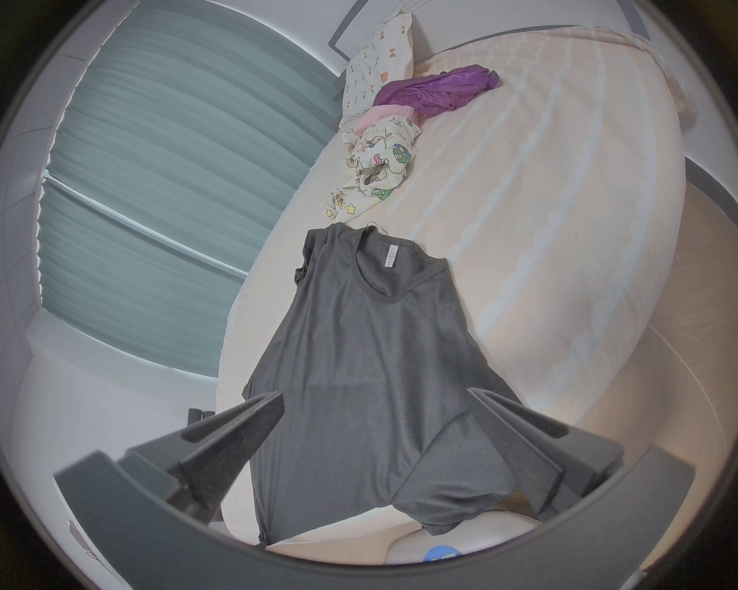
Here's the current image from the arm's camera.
The depth of the point at (458, 439) is 13 cm.
The estimated depth of the point at (361, 307) from the camera is 28 cm.
The real-world distance between the point at (361, 307) and the point at (458, 439) is approximately 20 cm.
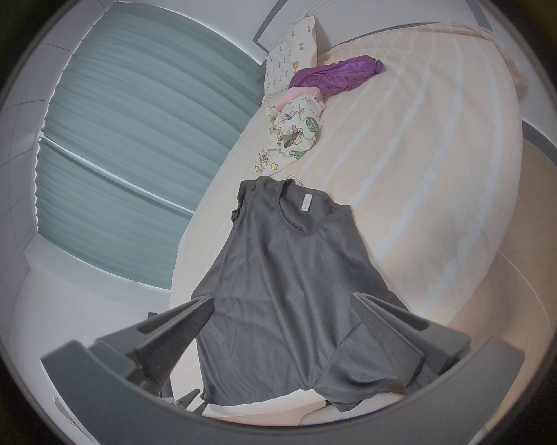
The depth of the point at (232, 100) is 123 cm.
The estimated depth of the point at (362, 226) from the camera is 18 cm.
The real-world distance between the point at (379, 218) and the point at (297, 241) is approximately 14 cm.
